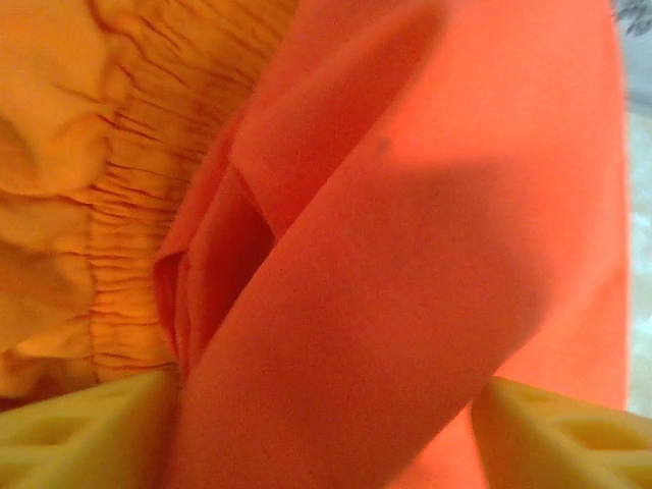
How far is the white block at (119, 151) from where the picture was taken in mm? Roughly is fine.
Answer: no white block visible
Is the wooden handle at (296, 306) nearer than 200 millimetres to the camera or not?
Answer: not visible
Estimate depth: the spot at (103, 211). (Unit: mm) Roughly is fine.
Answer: 130 millimetres
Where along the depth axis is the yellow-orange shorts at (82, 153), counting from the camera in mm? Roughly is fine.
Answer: 121 millimetres
